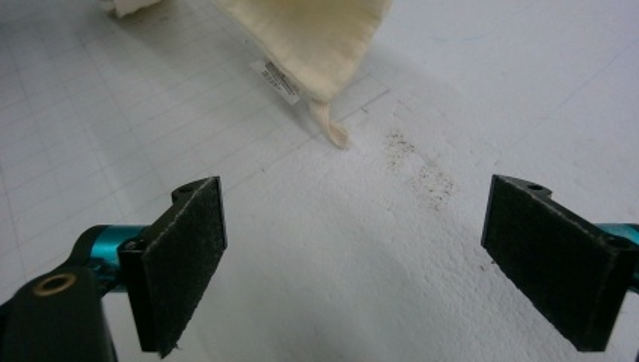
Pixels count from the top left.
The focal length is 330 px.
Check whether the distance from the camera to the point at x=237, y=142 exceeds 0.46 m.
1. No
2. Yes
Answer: 1.
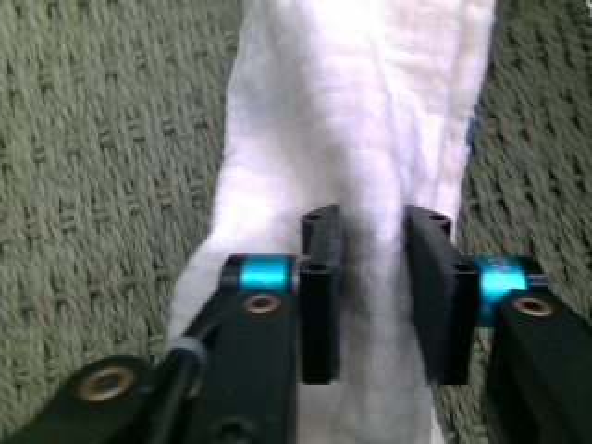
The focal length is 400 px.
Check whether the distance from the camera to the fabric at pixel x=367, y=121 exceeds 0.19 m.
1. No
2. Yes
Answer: 1.
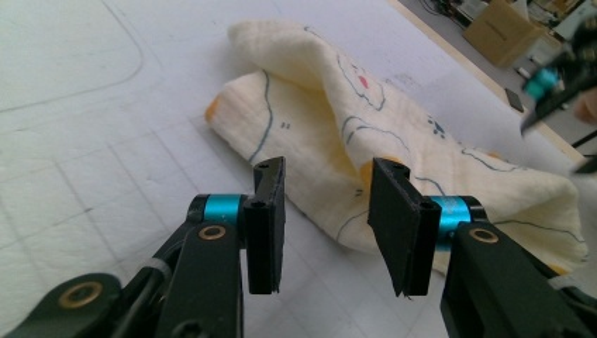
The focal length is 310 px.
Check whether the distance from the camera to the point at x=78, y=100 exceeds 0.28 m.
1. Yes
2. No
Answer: 2.
